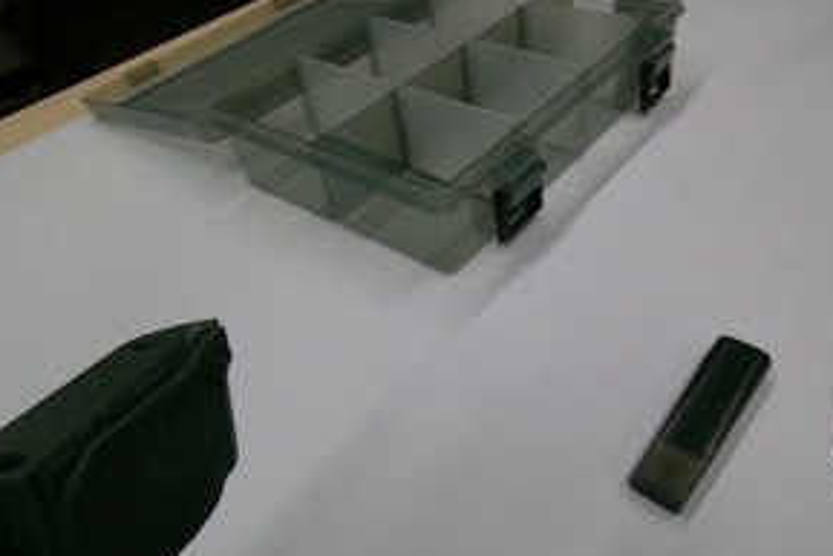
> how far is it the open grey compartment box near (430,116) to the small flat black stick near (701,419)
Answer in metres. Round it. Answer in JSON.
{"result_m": 0.16}
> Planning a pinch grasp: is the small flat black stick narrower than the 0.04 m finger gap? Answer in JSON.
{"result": true}
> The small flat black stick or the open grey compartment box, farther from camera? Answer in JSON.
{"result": "open grey compartment box"}
